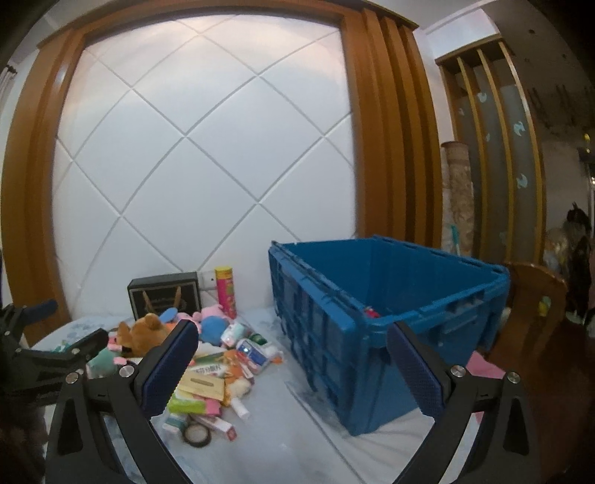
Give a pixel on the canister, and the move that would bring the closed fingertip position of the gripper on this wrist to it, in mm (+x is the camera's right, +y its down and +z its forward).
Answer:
[226,290], offset (-248, 99, 694)

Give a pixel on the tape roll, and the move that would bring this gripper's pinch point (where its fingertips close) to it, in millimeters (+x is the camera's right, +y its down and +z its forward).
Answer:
[197, 434], offset (-191, 322, 195)

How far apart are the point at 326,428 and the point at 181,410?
281 mm

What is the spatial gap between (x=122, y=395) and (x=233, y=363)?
0.519 m

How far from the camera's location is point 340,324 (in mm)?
257

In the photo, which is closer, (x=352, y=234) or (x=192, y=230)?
(x=192, y=230)

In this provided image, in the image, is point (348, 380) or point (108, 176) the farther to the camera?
point (108, 176)

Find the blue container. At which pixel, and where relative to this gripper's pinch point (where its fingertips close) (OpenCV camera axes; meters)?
(335, 335), offset (0.052, 0.065, 0.143)

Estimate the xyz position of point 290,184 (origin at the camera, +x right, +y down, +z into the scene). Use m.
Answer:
(-0.007, -0.294, 0.936)

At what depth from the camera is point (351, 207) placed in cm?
102.9

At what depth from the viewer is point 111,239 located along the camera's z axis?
0.764m

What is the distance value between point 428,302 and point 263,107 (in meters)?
0.960

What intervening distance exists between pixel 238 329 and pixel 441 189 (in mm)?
1140

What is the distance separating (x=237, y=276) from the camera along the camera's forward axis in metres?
0.948

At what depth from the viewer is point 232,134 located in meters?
0.830

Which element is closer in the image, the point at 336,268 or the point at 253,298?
the point at 336,268

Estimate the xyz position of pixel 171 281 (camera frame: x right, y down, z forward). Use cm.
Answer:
(-43.9, 9.8, 74.6)

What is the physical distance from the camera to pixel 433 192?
0.966 metres

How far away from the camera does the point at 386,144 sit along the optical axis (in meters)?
0.875

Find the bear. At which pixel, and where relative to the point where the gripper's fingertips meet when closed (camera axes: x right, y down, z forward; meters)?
(143, 333), offset (-0.359, 0.154, 0.315)

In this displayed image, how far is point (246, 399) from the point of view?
1.477 feet
